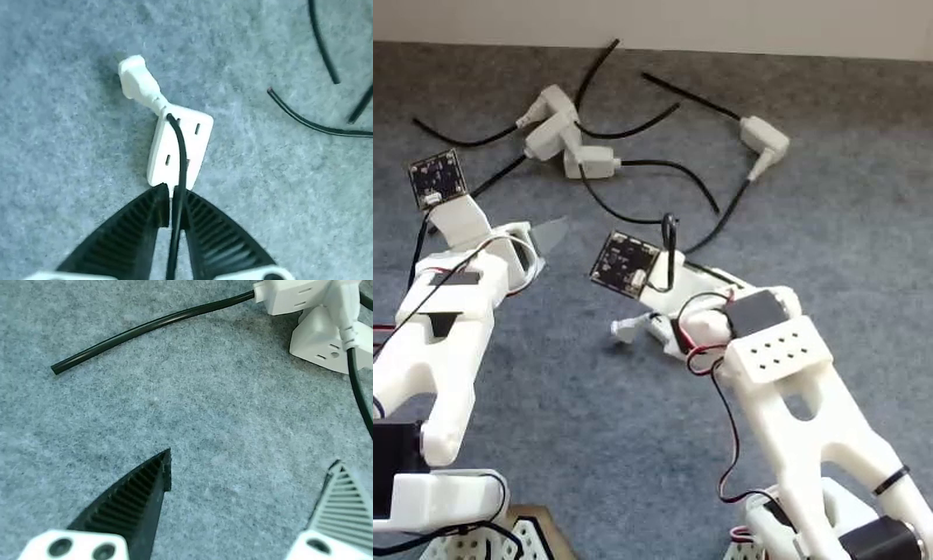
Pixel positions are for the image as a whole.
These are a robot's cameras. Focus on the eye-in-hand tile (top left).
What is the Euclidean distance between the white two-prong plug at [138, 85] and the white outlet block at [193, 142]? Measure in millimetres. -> ~46mm
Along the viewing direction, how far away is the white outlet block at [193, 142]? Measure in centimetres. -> ~16cm
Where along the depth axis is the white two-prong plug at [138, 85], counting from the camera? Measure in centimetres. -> ~14cm
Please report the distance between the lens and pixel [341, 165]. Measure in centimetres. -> ~22cm
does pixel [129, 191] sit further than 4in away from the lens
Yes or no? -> yes
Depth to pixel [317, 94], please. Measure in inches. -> ~8in
